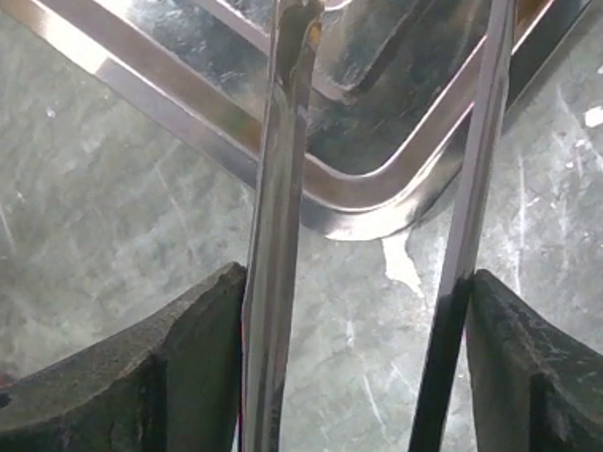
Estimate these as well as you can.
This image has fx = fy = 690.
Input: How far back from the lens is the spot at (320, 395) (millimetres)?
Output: The camera is 281 millimetres from the spot at (320, 395).
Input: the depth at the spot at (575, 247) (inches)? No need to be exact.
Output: Approximately 9 inches.
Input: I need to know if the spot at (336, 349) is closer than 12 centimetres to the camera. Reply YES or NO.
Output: NO.
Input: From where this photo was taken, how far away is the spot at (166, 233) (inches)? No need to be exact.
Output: The camera is 11 inches from the spot at (166, 233).
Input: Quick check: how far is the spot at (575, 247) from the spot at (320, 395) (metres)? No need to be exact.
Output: My estimate is 0.12 metres.
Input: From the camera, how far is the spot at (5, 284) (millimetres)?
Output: I'd say 303 millimetres.
